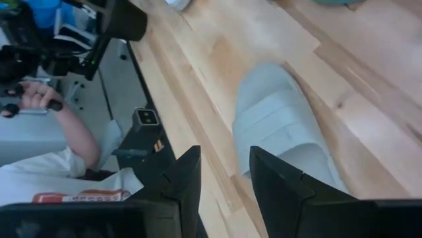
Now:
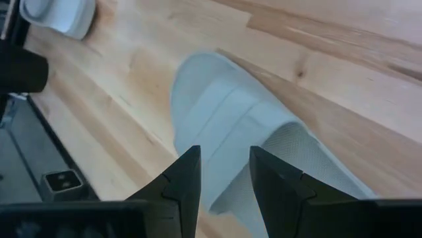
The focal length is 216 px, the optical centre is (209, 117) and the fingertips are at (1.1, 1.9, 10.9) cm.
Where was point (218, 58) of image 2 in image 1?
[282, 74]
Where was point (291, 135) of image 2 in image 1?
[310, 151]
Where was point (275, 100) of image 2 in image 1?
[313, 120]
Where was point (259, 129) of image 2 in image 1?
[289, 141]
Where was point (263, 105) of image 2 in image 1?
[299, 125]
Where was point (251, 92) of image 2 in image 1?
[294, 111]
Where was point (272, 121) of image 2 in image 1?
[300, 139]
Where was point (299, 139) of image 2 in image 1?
[315, 155]
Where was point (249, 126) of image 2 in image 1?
[284, 134]
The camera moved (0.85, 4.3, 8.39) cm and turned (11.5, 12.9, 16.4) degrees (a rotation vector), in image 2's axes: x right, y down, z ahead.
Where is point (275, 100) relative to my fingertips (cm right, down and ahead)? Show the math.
Match in image 1: (313, 120)
Lens distortion: small
Corrected for the turn = (313, 120) rotated by (-11.5, -12.9, -16.4) degrees = (262, 141)
Shift in y = 141 - 100 = 41 px
Pixels from centre = 141 - 117 = 24 px
Depth = (focal length × move down - pixels from centre × move ahead) / shift = (216 × 4.3 - 24 × 8.39) / 41 = (928.8 - 201.36) / 41 = 727.44 / 41 = 17.7 cm
Right of the camera = (x - centre x) × depth / focal length = (275 - 209) × 17.7 / 216 = 5.4 cm
Down from the camera = (y - centre y) × depth / focal length = (100 - 117) × 17.7 / 216 = -1.4 cm
Offset = (right, down, depth) - fingertips = (5.4, -1.4, 17.7) - (1.1, 1.9, 10.9) = (4.3, -3.3, 6.8) cm
Between the fingers? no
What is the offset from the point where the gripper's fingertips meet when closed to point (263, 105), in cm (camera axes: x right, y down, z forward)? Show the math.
Match in image 1: (299, 125)
Lens distortion: small
Corrected for the turn = (299, 125) rotated by (-11.5, -12.9, -16.4) degrees = (252, 149)
Shift in y = 149 - 105 = 44 px
Pixels from centre = 149 - 117 = 32 px
Depth = (focal length × move down - pixels from centre × move ahead) / shift = (216 × 4.3 - 32 × 8.39) / 44 = (928.8 - 268.48) / 44 = 660.32 / 44 = 15.0 cm
Right of the camera = (x - centre x) × depth / focal length = (263 - 209) × 15.0 / 216 = 3.8 cm
Down from the camera = (y - centre y) × depth / focal length = (105 - 117) × 15.0 / 216 = -0.8 cm
Offset = (right, down, depth) - fingertips = (3.8, -0.8, 15.0) - (1.1, 1.9, 10.9) = (2.7, -2.7, 4.1) cm
Between the fingers? no
